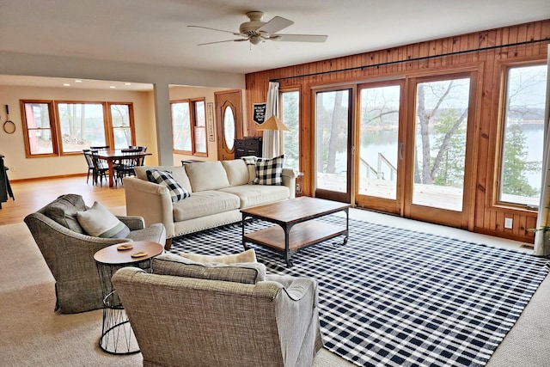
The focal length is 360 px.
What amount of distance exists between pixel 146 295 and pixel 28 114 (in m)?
9.89

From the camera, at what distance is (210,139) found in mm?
8984

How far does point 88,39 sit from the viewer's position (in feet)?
13.9

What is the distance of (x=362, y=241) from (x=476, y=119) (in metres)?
2.03

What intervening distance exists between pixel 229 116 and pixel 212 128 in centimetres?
83

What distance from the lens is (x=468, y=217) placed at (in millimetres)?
4535

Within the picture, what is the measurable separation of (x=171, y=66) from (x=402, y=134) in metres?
4.01

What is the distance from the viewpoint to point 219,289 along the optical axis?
4.42 feet

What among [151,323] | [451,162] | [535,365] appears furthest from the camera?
[451,162]

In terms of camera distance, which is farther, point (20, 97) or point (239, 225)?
point (20, 97)

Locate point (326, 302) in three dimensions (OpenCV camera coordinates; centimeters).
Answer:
(39, 91, 277)

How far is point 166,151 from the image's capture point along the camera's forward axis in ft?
20.9

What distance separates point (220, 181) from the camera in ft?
17.1

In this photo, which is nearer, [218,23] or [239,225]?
[218,23]

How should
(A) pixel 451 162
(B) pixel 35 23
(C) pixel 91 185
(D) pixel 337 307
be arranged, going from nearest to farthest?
(D) pixel 337 307 → (B) pixel 35 23 → (A) pixel 451 162 → (C) pixel 91 185

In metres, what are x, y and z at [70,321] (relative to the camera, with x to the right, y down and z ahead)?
(-1.44, 0.96, 2.53)

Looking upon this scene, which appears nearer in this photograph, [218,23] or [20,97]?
[218,23]

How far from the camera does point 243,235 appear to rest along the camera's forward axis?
12.8 ft

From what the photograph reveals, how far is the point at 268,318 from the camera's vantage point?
4.33 feet

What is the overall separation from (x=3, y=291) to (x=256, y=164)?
11.3 ft

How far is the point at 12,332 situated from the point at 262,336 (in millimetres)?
2038

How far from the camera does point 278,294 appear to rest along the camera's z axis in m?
1.32

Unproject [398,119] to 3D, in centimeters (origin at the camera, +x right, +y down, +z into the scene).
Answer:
(177, -91, 518)
